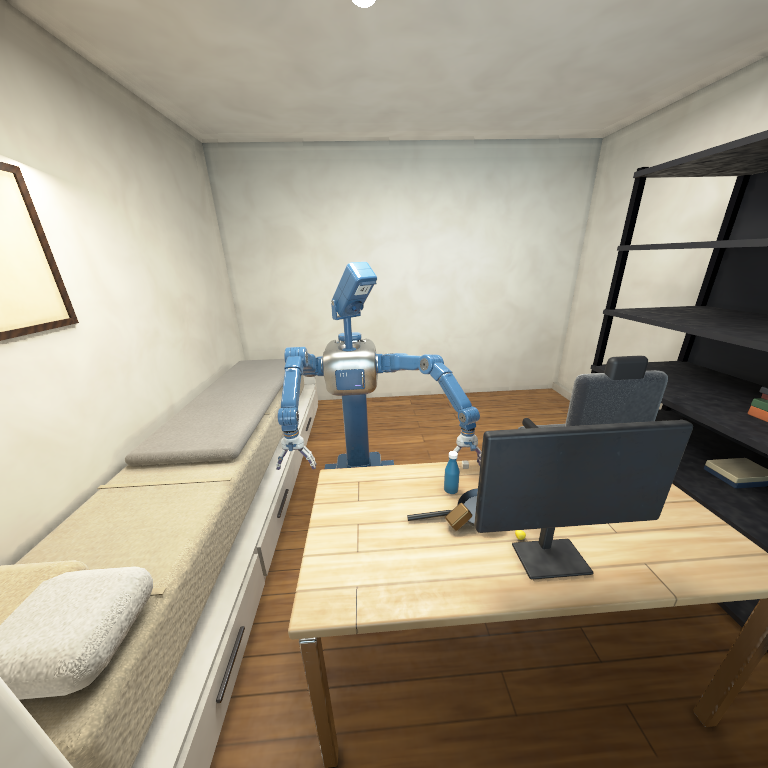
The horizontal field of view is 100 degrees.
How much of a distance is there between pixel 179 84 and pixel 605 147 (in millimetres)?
3689

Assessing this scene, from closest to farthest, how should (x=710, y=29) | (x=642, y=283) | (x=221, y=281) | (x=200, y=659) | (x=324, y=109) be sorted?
1. (x=200, y=659)
2. (x=710, y=29)
3. (x=324, y=109)
4. (x=642, y=283)
5. (x=221, y=281)

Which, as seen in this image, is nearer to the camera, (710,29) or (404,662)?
(404,662)

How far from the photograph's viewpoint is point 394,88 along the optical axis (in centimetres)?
212.5

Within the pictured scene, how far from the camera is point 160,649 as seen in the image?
1.033 metres

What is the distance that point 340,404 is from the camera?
3.880 metres

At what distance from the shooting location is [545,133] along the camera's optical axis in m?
3.005

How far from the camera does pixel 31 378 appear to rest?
136.9 centimetres

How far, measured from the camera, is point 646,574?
959mm

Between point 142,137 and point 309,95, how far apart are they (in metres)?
1.169

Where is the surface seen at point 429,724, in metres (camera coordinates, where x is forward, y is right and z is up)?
(1.205, 0.173, -1.292)

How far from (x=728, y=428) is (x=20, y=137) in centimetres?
339.5

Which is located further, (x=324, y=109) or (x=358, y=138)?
(x=358, y=138)

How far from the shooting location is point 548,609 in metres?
0.876

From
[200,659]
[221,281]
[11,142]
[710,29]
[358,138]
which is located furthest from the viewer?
[221,281]

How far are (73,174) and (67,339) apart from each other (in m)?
0.856

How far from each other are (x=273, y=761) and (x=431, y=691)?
616 millimetres

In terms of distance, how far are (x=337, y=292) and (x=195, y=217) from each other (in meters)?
2.118

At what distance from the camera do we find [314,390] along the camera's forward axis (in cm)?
358.5

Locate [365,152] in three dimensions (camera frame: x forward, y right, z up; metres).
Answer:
(3.088, -0.180, 2.251)

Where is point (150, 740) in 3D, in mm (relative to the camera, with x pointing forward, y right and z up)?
(970, -713, -1089)

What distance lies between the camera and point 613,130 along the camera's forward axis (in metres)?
2.980

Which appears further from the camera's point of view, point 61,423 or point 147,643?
point 61,423
